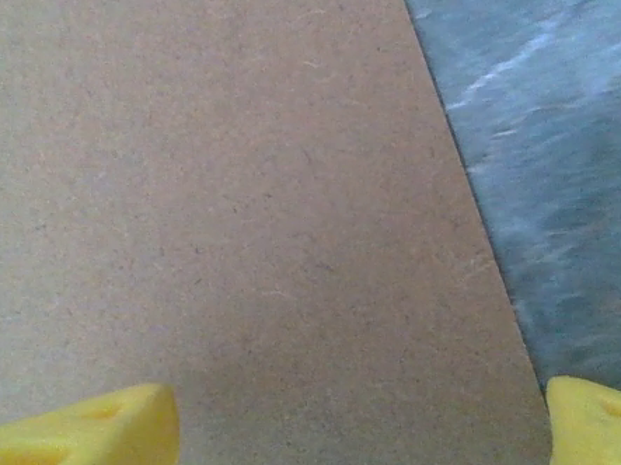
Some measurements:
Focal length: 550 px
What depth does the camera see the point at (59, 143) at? Roughly 0.123 meters from the viewpoint.
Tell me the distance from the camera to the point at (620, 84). 0.080 meters, roughly.
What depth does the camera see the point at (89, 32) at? Roughly 0.119 meters.
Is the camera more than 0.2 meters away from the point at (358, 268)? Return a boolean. false
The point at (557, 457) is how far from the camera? The camera is 0.089 meters from the point at (557, 457).
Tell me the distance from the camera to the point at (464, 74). Looks like 0.090 meters.
